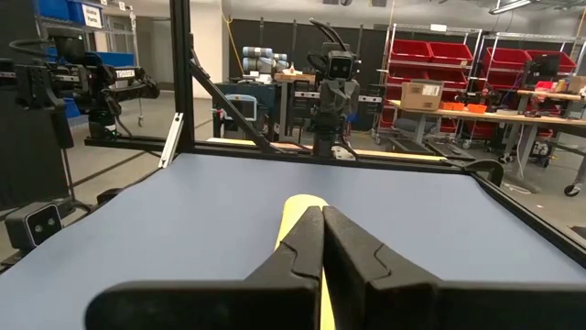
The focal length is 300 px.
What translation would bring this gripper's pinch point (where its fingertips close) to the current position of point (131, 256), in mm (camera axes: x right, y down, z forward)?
(-216, 94, 261)

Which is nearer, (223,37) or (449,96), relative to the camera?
(449,96)

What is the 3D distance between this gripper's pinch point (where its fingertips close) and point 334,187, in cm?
51.4

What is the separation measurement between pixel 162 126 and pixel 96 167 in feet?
2.996

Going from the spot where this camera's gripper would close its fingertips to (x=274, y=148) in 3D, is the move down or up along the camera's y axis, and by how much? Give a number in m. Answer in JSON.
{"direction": "up", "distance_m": 0.067}

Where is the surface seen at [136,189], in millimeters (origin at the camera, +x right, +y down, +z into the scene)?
(-292, 42, 547)

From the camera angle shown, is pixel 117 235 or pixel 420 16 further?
pixel 420 16

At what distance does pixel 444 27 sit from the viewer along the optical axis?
393.5cm

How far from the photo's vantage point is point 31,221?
357 mm

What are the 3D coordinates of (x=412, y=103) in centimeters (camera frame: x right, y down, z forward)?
(112.1, -60.0, 278.6)

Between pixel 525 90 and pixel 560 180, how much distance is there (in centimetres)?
113.6

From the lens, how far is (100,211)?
1.521 ft

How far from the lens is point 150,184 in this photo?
56.9cm

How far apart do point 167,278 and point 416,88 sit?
2.848 meters

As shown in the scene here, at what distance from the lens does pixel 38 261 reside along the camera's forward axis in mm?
347

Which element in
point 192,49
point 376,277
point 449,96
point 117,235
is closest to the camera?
point 376,277

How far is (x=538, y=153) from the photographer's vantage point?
11.798 feet

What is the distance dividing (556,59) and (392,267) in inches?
189.30

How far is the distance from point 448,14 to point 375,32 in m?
1.163

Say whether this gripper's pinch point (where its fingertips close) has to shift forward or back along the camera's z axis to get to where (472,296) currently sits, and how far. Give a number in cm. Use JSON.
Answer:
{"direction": "back", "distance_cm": 7.5}

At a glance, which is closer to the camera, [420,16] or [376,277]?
[376,277]

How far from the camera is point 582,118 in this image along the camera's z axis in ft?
9.832

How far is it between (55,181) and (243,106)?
1.524 metres

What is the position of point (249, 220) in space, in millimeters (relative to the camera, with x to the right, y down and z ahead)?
(-71, 85, 470)

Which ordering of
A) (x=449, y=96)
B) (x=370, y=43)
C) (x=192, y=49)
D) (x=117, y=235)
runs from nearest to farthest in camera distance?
1. (x=117, y=235)
2. (x=192, y=49)
3. (x=449, y=96)
4. (x=370, y=43)

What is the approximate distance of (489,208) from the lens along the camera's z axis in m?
0.567

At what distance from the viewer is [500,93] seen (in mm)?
3317
